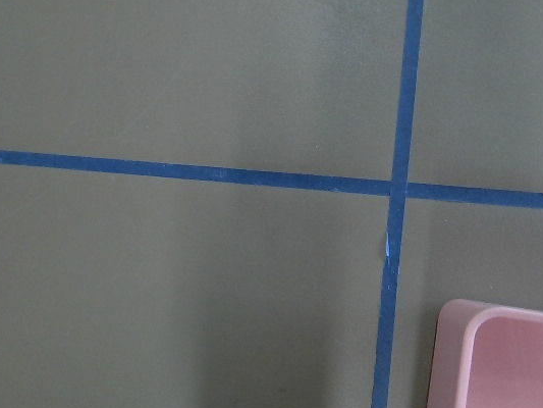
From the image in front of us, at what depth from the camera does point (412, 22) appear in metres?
0.314

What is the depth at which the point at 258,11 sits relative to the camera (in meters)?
0.332

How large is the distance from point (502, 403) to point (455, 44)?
231 mm

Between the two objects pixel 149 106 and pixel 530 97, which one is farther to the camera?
pixel 149 106

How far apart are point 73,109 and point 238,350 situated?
0.692 feet

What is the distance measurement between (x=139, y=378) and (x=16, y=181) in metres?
0.171

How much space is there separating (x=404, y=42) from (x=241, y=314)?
0.214m

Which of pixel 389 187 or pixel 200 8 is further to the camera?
pixel 200 8

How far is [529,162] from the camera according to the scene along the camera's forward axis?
0.297 meters

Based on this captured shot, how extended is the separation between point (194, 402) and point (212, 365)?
0.092ft

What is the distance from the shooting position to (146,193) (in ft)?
1.104

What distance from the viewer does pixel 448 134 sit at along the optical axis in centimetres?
30.6

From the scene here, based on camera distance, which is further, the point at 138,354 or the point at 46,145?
the point at 46,145

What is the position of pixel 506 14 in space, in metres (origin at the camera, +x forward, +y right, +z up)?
(0.305, 0.154, 0.124)

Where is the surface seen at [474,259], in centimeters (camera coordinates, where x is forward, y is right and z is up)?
(29.9, 13.0, -3.6)

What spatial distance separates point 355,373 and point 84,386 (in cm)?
19.0

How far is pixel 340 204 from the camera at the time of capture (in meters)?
0.314

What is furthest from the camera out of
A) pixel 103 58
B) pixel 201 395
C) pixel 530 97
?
pixel 103 58

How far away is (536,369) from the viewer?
0.940 ft

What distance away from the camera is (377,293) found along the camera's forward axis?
0.307 metres

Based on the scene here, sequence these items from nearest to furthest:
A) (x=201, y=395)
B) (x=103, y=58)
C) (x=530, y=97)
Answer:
(x=530, y=97)
(x=201, y=395)
(x=103, y=58)

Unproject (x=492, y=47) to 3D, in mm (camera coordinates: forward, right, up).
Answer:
(305, 144, 102)

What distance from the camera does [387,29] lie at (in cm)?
31.7
